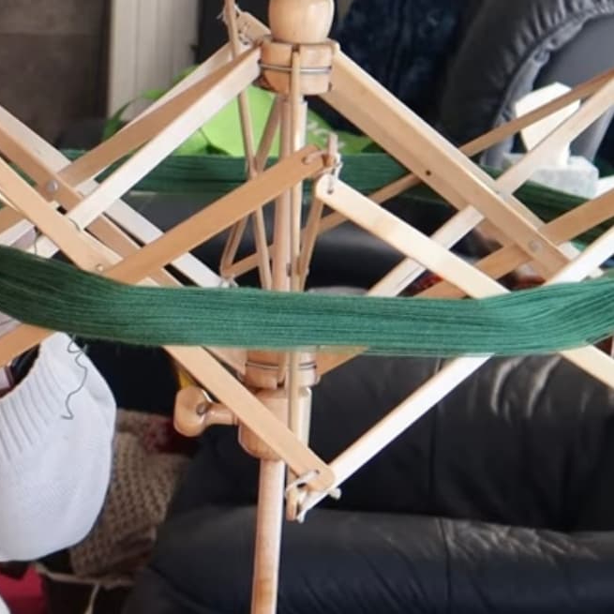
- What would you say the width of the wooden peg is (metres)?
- 0.03 m
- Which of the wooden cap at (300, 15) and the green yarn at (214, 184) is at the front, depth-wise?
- the wooden cap
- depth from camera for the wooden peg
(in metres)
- 1.32 m
